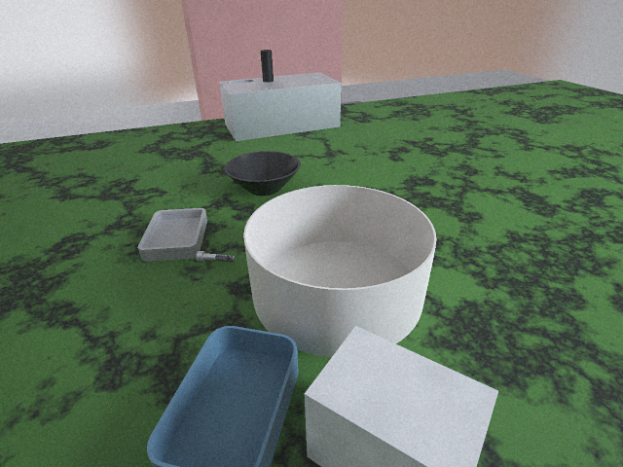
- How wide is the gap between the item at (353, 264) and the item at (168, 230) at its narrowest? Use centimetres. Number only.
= 7
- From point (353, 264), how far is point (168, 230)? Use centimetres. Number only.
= 19
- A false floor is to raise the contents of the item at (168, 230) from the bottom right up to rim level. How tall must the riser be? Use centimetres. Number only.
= 1
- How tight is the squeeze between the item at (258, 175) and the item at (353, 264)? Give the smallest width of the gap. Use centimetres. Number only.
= 9
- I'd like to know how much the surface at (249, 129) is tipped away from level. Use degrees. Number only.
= 90
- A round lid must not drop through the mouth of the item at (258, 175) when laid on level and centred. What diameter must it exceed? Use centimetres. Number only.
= 8
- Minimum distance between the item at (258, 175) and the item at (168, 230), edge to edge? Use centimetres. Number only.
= 5
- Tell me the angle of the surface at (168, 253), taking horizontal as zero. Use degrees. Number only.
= 88
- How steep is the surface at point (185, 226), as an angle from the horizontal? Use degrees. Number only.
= 0
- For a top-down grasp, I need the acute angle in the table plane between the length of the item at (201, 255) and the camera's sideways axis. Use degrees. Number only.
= 9
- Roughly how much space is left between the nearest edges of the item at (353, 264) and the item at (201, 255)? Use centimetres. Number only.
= 3
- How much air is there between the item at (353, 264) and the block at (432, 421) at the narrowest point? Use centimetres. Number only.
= 2
